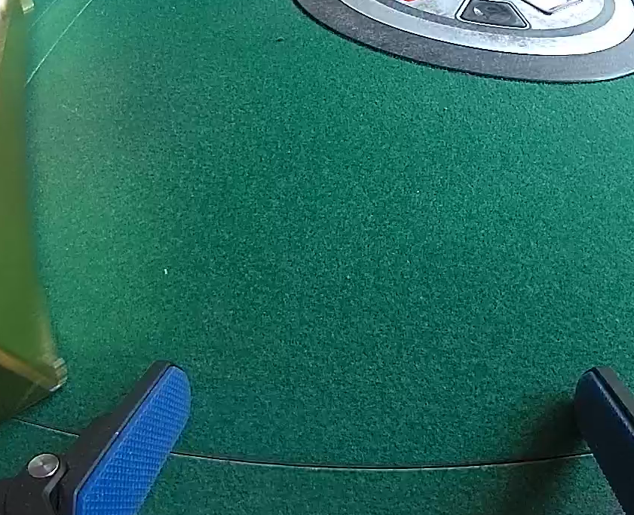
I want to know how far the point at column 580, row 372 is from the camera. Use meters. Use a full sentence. The distance from the camera to the point at column 580, row 372 is 0.110 m.
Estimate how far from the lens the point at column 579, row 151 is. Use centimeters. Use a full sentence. The distance from the camera to the point at column 579, row 151 is 14.9 cm.
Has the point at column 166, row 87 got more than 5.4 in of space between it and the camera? Yes
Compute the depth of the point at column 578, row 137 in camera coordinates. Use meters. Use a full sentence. The camera is separated from the point at column 578, row 137 by 0.153 m.
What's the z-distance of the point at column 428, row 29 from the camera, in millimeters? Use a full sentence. Measured from the camera, the point at column 428, row 29 is 197 mm away.
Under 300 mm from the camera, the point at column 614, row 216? Yes
